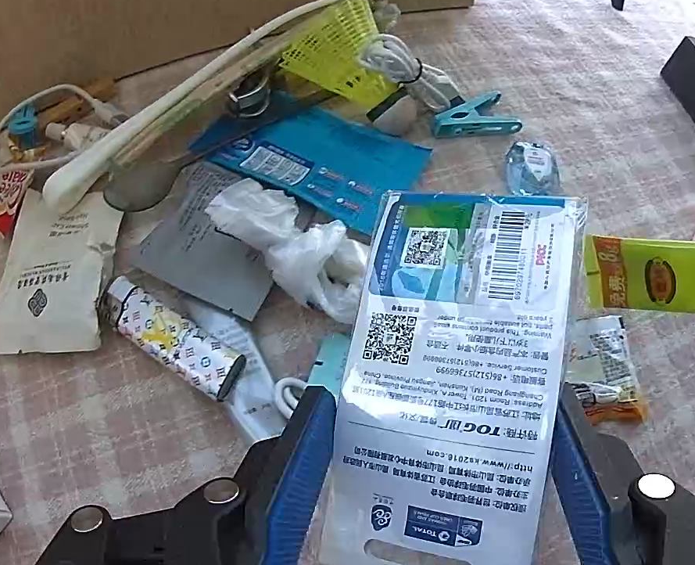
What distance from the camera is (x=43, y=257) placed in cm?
21.7

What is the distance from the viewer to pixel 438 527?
10.0 cm

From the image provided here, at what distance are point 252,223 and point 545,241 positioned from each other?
4.97 inches

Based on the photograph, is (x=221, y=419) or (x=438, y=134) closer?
(x=221, y=419)

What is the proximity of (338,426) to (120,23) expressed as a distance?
276 millimetres

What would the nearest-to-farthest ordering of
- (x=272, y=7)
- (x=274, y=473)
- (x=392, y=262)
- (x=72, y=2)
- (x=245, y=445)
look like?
1. (x=274, y=473)
2. (x=392, y=262)
3. (x=245, y=445)
4. (x=72, y=2)
5. (x=272, y=7)

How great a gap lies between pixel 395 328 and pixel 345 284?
3.51 inches

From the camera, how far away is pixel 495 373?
0.105m

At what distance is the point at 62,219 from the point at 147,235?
0.207 ft

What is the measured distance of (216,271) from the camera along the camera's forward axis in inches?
8.63

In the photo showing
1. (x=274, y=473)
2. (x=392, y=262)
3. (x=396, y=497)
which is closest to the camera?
(x=274, y=473)

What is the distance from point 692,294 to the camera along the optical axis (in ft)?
0.508

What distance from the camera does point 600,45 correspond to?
321 mm

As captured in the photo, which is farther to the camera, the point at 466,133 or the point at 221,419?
the point at 466,133

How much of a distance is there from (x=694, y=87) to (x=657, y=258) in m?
0.244

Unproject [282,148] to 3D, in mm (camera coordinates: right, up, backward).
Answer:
(-37, 73, -257)

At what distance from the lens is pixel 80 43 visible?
24.6 cm

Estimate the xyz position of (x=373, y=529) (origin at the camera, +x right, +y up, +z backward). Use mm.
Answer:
(4, -61, -108)

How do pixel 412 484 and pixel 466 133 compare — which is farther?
pixel 466 133

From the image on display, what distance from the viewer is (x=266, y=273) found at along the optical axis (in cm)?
22.0

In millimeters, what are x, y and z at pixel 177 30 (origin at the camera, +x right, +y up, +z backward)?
(-118, 160, -269)

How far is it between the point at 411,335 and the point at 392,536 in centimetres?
5.1

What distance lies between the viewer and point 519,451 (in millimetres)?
97
